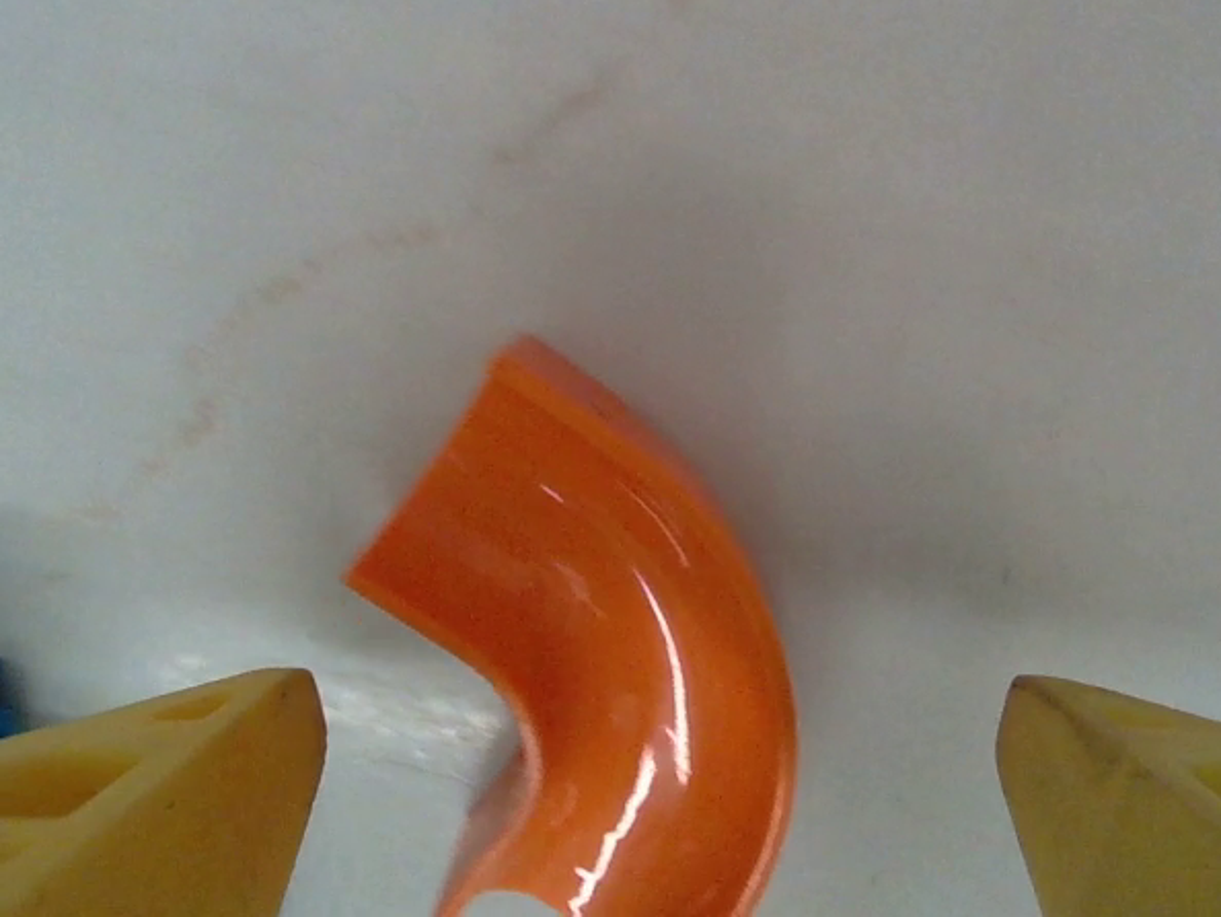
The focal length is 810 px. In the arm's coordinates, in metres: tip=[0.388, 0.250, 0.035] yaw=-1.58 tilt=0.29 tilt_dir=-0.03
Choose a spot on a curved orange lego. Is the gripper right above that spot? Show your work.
Curved orange lego: at (617, 650)
Where the gripper would land: (665, 699)
Error right in the image: about -0.006 m
Error up in the image: about 0.007 m
Image right, in the arm's axes = (cos(yaw), sin(yaw)) = (cos(-1.58), sin(-1.58)) = (-0.009, -1.000)
Image up, in the arm's axes = (-sin(yaw), cos(yaw)) = (1.000, -0.009)
Move = error right * image right + error up * image up = -0.006 * (-0.009, -1.000) + 0.007 * (1.000, -0.009) = (0.007, 0.006) m
New position = tip + move = (0.388, 0.250) + (0.007, 0.006) = (0.395, 0.256) m
Distance to move = sqrt(0.007^2 + 0.006^2) = 0.009 m
Lined up (within 0.02 m)? 0.009 < 0.02, so yes
